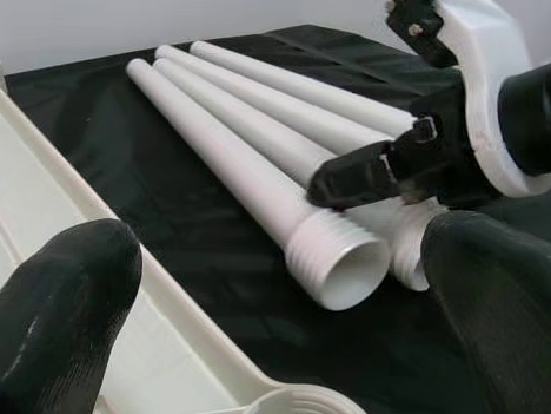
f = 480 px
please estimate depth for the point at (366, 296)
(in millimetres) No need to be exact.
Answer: 247
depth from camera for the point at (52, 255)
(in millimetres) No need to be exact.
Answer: 72
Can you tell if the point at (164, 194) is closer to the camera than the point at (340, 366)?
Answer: No
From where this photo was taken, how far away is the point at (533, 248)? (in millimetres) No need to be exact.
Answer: 76
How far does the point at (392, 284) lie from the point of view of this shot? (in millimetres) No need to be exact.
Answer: 264
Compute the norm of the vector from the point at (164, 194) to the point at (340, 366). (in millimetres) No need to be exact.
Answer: 175
